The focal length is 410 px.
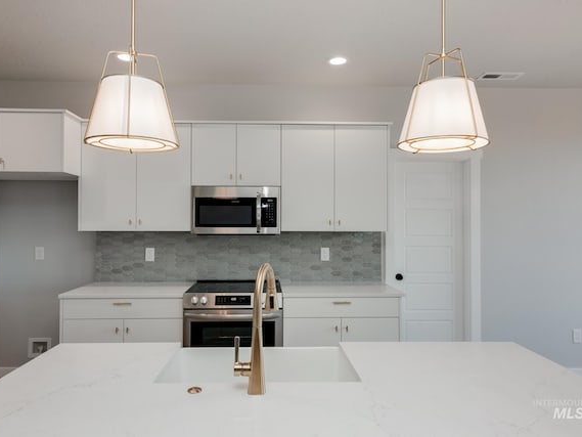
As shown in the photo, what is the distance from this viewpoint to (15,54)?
2917 mm

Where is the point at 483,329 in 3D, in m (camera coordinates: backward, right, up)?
(-3.69, 1.72, -0.99)

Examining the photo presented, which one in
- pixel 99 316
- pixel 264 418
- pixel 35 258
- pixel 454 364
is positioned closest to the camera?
pixel 264 418

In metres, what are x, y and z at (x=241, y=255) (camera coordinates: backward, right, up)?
(-3.60, -0.44, -0.33)

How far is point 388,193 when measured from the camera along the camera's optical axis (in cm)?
339

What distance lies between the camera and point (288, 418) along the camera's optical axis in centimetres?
110

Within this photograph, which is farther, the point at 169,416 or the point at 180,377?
the point at 180,377

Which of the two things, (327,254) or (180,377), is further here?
(327,254)

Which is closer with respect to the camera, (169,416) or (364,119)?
(169,416)

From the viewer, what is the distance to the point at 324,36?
2.66m

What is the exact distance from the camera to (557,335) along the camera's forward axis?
372cm

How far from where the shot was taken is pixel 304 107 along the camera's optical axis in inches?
143

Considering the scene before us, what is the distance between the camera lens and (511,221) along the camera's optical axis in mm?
3725

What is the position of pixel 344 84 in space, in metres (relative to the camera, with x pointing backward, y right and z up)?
(-3.60, 0.47, 1.18)

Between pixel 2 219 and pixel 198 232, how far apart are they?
1.78 m

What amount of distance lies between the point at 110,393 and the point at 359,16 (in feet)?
7.52

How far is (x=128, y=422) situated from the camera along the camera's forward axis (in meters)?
1.06

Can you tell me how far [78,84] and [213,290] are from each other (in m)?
2.16

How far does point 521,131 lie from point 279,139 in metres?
2.20

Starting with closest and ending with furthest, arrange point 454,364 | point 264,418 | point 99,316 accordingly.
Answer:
point 264,418 → point 454,364 → point 99,316

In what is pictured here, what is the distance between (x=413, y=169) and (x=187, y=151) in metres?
2.02

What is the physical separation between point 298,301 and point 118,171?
1.76 metres

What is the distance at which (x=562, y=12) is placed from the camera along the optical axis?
94.1 inches
